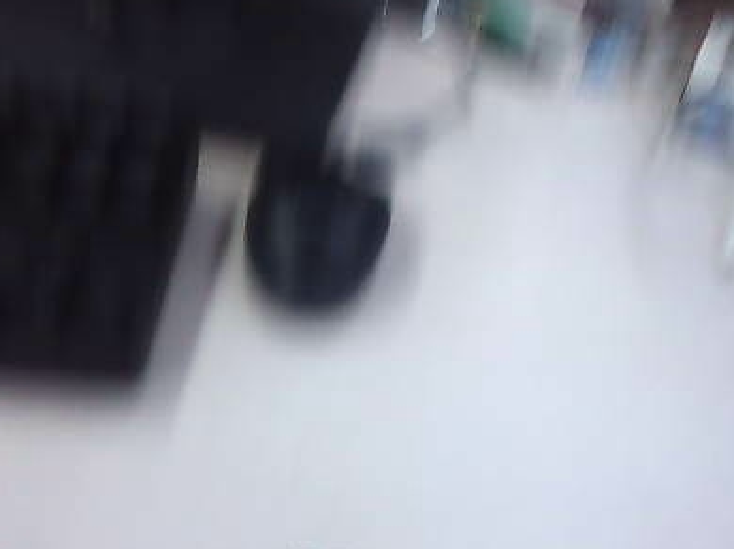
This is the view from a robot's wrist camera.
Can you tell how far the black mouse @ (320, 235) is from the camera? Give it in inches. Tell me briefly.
The depth of the black mouse @ (320, 235) is 13.6 inches.

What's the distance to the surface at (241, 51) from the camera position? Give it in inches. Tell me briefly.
The camera sees the surface at (241, 51) at a depth of 19.9 inches.

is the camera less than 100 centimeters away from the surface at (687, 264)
Yes.

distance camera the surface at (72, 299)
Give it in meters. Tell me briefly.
Measured from the camera, the surface at (72, 299) is 0.300 meters away.

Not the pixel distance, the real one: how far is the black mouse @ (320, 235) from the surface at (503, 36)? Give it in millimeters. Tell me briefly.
Straight-line distance, the black mouse @ (320, 235) to the surface at (503, 36): 302 millimeters.

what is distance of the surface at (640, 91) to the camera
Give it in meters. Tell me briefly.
Relative to the camera, the surface at (640, 91) sits at a depth of 0.590 meters.

